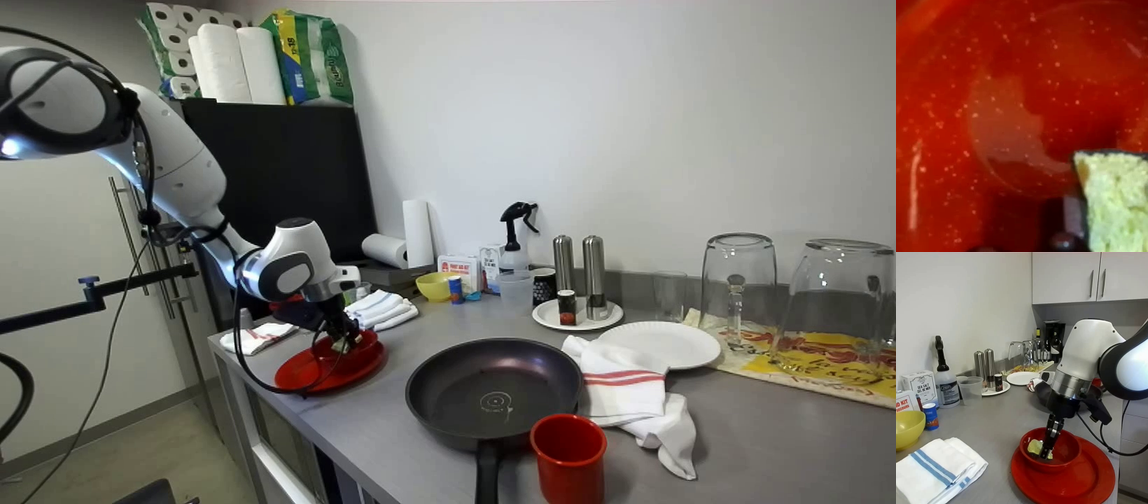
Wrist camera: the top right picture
Input: I want to know how far the surface at (1090, 13) is from the camera. Reply in plain English.
Output: Depth: 0.161 meters.
Input: What is the distance between the camera and the surface at (1132, 12)? Reply in plain English.
Output: Depth: 0.161 meters.
Input: Is the separation between the surface at (936, 67) and the camera under 0.4 meters? Return a boolean.
Output: true
Input: What's the camera depth reading for the surface at (1028, 195)? Reply in plain English.
Output: Roughly 0.191 meters from the viewpoint.
Input: In this picture, how far from the camera is the surface at (988, 65)? Reply in plain English.
Output: About 0.167 meters from the camera.
